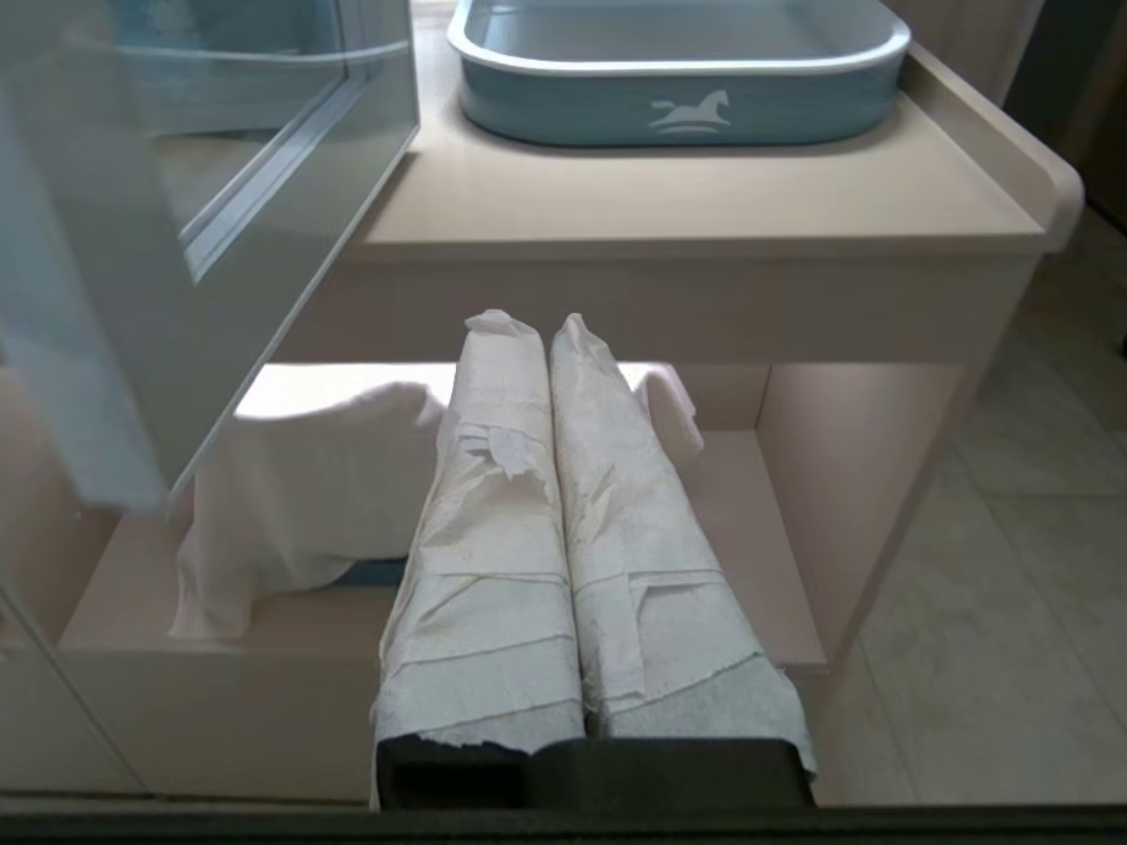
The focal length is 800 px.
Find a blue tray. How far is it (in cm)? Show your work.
Position in the image: (681, 82)
Edge pixels: (457, 56), (905, 56)
Span in pixels = 905 − 457 = 448 px
True span ≈ 31.5 cm
Distance from the camera = focal length × true span ÷ span in pixels = 800 × 31.5 ÷ 448 = 56.2 cm
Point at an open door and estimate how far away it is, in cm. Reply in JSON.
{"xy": [6, 209], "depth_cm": 22.5}
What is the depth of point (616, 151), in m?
0.581
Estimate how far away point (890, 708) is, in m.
1.188
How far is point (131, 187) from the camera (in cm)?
26.1
